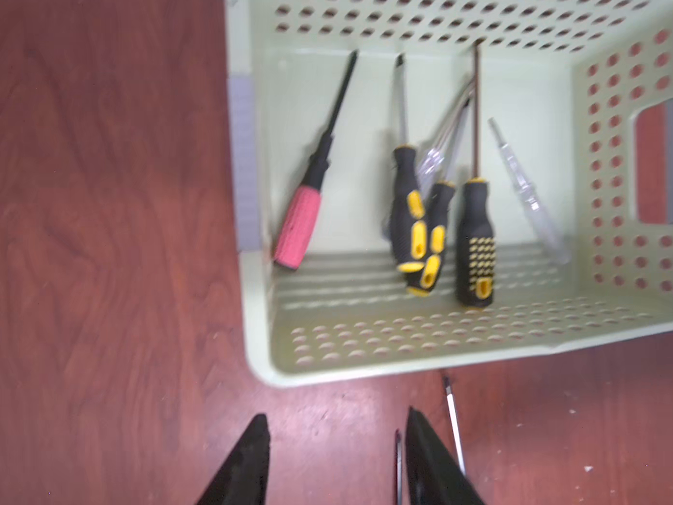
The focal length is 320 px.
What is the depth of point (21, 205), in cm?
21.2
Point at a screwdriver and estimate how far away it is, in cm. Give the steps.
Location: (307, 197)
Endpoints: (285, 267), (353, 51)
Apparent span = √((353 - 285)² + (267 - 51)²) = 226 px
Actual span ≈ 16.2 cm
Distance from the camera = focal length · actual span / apparent span = 320 · 16.2 / 226 = 22.9 cm
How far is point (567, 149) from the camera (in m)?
0.29
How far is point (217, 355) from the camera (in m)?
0.24
